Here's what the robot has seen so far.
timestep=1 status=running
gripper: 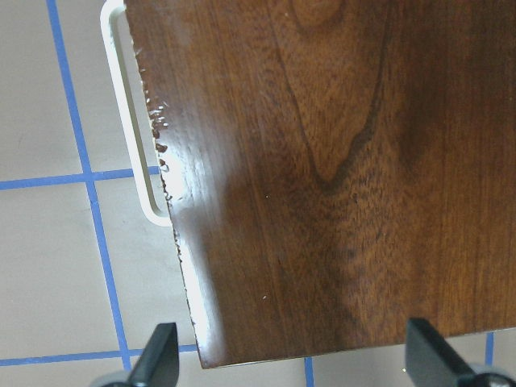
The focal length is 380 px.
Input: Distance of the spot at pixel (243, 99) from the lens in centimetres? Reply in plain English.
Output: Maybe 21.1 centimeters.
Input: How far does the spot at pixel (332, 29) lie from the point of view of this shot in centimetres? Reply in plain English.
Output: About 20.2 centimeters from the camera.
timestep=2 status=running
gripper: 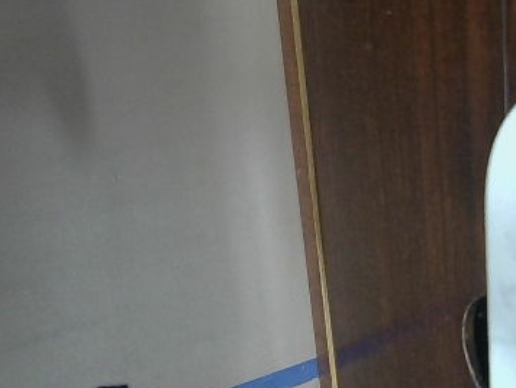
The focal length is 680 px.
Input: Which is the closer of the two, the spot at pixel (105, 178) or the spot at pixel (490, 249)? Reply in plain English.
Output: The spot at pixel (490, 249) is closer to the camera.
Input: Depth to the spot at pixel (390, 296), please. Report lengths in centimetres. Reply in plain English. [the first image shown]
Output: It's about 24.1 centimeters away.
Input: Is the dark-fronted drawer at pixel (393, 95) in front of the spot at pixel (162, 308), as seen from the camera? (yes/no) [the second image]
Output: yes
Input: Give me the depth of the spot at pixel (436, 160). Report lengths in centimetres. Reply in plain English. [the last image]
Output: Depth: 19.1 centimeters.
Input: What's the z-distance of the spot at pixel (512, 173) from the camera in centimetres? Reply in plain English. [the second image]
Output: It's 11.5 centimeters away.
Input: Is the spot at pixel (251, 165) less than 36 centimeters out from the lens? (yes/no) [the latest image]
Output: yes
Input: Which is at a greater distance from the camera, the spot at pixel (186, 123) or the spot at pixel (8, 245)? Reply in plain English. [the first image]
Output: The spot at pixel (8, 245) is farther.
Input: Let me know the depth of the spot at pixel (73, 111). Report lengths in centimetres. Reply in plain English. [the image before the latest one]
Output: Looks like 42.7 centimeters.
